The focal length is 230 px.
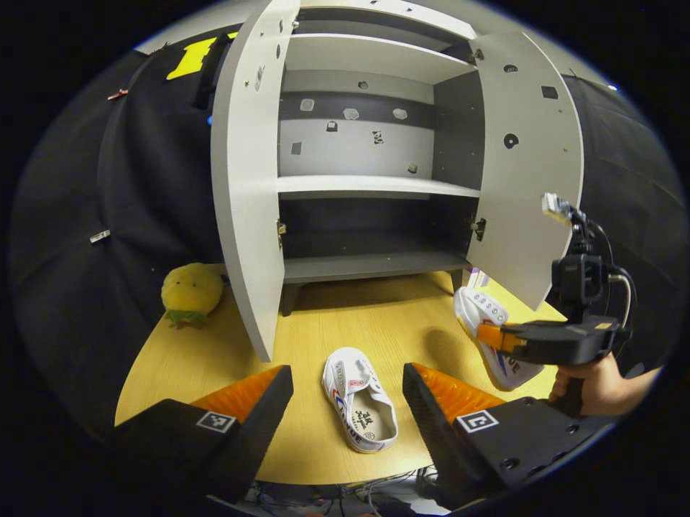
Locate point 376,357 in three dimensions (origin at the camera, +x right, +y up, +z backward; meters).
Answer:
(0.060, -0.216, -0.398)

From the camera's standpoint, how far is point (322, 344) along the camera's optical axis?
16.88 inches

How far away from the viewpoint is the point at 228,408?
8.3 cm

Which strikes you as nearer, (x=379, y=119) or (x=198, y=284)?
(x=198, y=284)

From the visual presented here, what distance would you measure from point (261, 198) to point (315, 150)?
44.0 centimetres

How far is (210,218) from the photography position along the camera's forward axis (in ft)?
2.253

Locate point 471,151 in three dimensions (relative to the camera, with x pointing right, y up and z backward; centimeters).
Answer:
(32.4, 31.1, -46.2)

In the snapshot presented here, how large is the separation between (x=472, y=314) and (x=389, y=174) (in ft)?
1.808

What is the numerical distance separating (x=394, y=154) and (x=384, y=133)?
8.8 centimetres

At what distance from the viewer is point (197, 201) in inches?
25.39

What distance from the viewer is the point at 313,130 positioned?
1.883 feet

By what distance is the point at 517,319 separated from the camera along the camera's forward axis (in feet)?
1.575

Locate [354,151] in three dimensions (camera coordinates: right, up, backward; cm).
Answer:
(2.9, 37.1, -62.8)

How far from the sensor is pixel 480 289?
61.8 centimetres

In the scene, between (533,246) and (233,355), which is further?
(233,355)

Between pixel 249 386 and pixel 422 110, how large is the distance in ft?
2.839

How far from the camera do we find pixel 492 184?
1.342 ft

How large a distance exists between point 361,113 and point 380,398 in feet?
2.586

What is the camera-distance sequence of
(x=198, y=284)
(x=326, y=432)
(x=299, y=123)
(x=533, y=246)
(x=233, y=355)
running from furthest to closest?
(x=299, y=123) > (x=198, y=284) > (x=233, y=355) > (x=533, y=246) > (x=326, y=432)

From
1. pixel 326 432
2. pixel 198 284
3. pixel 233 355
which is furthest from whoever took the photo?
pixel 198 284

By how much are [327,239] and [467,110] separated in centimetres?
58.3

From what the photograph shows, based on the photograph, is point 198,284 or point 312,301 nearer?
point 198,284

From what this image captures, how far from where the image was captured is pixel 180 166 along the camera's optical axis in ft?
1.868
